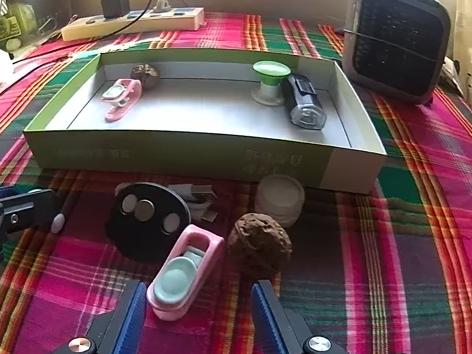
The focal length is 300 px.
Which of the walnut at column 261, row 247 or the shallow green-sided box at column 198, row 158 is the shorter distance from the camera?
the walnut
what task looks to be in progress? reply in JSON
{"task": "picking up small items from the table, probably to put them in the open box", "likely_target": "pink clip-like item between the gripper fingers"}
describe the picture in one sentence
A gripper's blue and black fingers reach over a table with a bright plaid cloth, where a pink clip-like item, a brown wrinkled ball, a black disc and other small things sit in front of a shallow open box holding a few more.
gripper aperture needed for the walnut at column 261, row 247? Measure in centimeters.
approximately 3 centimeters
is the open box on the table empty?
No, it has a few small items in it, including a pink one and one with a green top.
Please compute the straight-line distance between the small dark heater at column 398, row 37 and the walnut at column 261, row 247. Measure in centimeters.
approximately 27 centimeters
